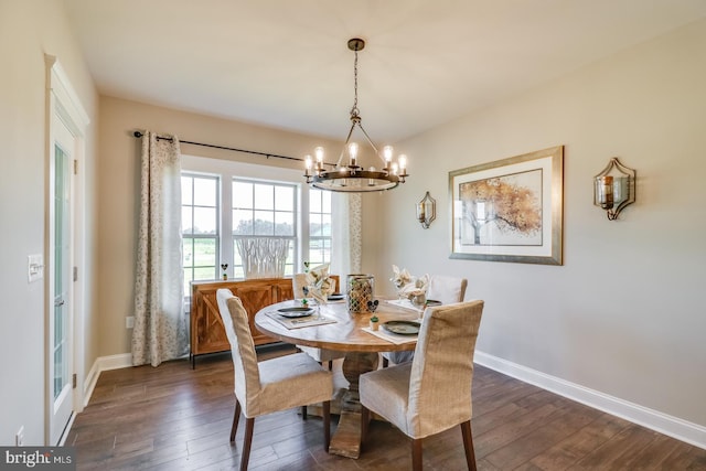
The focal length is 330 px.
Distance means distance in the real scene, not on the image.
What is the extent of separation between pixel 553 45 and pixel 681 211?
4.75ft

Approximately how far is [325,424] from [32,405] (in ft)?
4.86

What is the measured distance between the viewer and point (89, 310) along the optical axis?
288 cm

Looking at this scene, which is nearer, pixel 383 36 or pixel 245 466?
pixel 245 466

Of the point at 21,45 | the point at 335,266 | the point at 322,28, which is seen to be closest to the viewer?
the point at 21,45

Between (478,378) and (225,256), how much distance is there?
307cm

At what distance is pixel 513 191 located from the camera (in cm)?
321

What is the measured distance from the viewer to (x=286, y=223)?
447cm

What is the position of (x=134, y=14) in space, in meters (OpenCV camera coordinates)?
(-1.40, -1.41, 2.10)

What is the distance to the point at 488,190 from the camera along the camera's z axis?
3438 mm

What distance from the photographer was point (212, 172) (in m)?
3.86

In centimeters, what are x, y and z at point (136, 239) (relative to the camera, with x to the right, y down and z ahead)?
(-226, 5, 342)

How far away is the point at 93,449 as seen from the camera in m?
2.01

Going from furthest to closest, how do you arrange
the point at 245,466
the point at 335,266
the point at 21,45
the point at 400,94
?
the point at 335,266, the point at 400,94, the point at 245,466, the point at 21,45

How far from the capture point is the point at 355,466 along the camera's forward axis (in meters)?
1.90

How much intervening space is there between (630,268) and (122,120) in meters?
4.74

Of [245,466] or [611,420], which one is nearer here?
[245,466]

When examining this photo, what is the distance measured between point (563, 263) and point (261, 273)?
3.04m

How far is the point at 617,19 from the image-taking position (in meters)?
2.13

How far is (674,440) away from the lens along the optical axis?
2168 millimetres

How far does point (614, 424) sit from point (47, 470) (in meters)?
3.39

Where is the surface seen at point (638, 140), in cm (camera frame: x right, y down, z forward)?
(209, -70, 241)

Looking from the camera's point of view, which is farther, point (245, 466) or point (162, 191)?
point (162, 191)
